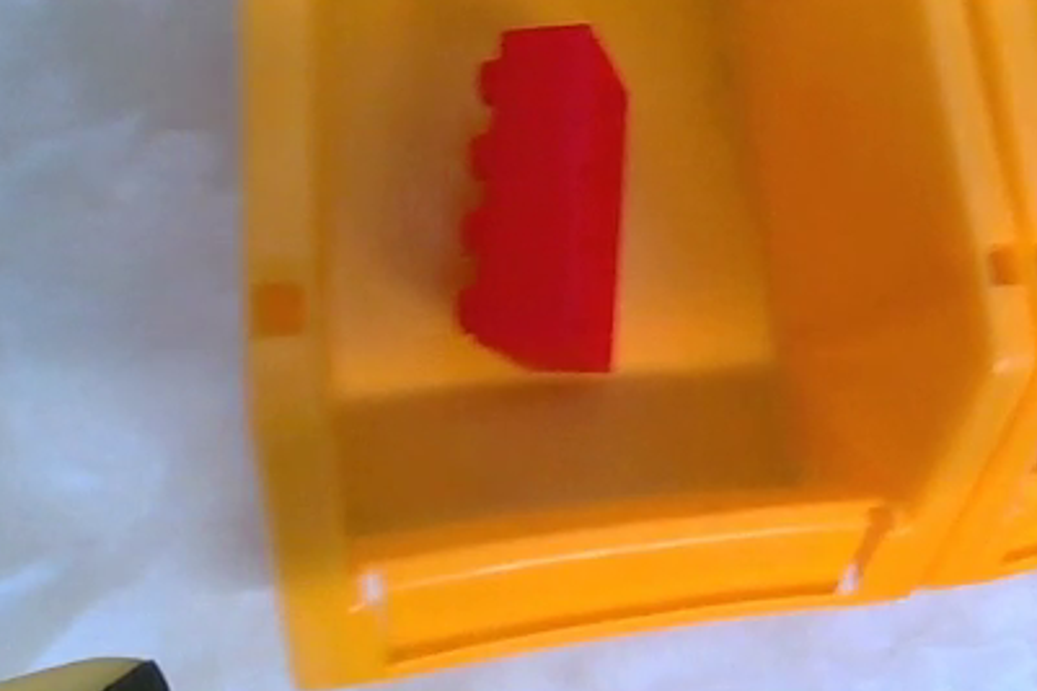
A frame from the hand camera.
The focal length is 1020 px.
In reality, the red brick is 1in wide.
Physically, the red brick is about 3in in length.
